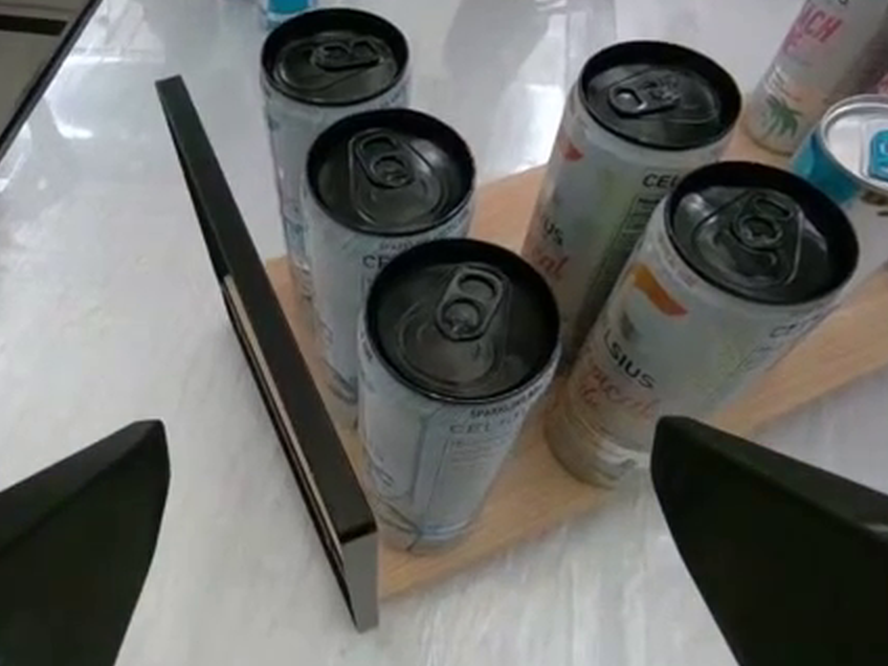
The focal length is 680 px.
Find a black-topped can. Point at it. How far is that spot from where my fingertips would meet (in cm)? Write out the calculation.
Where the fingertips would meet: at (415, 467), depth ≈ 10.9 cm
Black-topped can: at (742, 262), depth ≈ 19.9 cm
Forward = object depth − fingertip depth = 19.9 − 10.9 = 9.0 cm
Right of the fingertips ≈ 10.5 cm
Down from the fingertips ≈ -4.5 cm
Total distance = √(forward² + right² + down²) = √(9.0² + 10.5² + (-4.5)²) = 14.5 cm
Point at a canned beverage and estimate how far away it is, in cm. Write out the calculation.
Position in the image: (459, 327)
Opposite edges: (360, 396), (542, 392)
Span in pixels = √((542 − 360)² + (396 − 392)²) = 182 px
Real span ≈ 5.3 cm
Distance from the camera = focal length × real span / span in pixels = 680 × 5.3 / 182 = 19.8 cm
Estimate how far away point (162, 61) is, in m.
0.569
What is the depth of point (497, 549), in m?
0.312
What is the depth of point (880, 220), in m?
0.245
